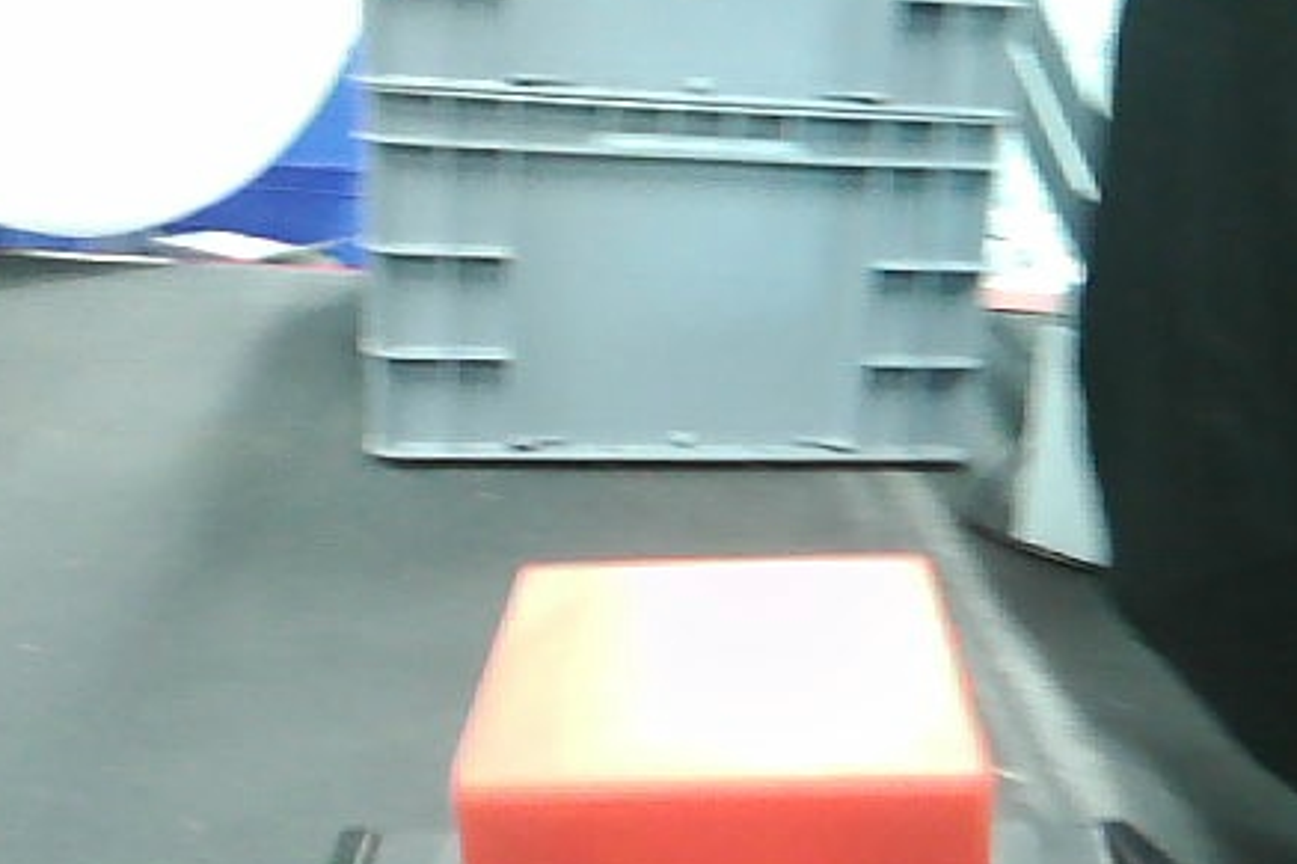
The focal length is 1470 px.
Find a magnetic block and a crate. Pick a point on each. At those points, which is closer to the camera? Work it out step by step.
Magnetic block: at (728, 782), depth ≈ 8.6 cm
Crate: at (615, 274), depth ≈ 96.2 cm
Compare the depths: 8.6 < 96.2
Closer to the camera: magnetic block
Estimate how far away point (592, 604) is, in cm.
10.5
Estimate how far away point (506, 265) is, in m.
0.947
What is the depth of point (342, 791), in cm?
58.8
